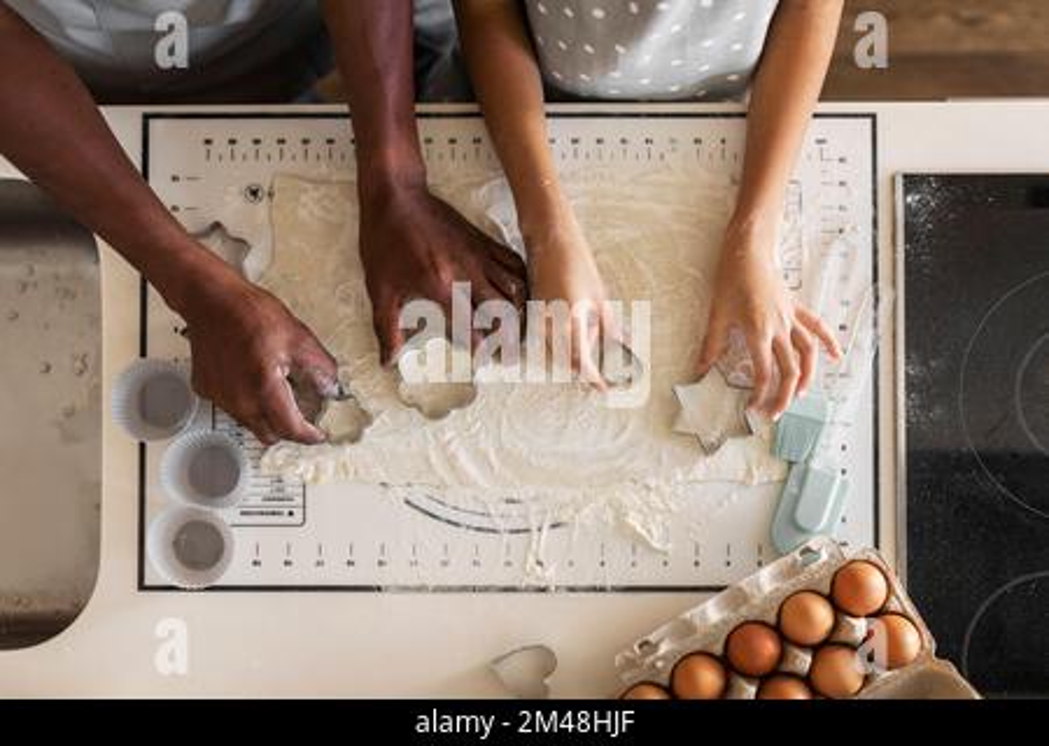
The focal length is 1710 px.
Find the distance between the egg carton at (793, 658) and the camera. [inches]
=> around 51.9 inches
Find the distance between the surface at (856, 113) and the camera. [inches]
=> around 55.4 inches
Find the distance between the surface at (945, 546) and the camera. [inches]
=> around 55.1 inches
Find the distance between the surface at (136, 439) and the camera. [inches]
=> around 55.4 inches
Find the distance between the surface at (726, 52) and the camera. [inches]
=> around 54.8 inches
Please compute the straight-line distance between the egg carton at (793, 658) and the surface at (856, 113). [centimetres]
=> around 44.8 centimetres
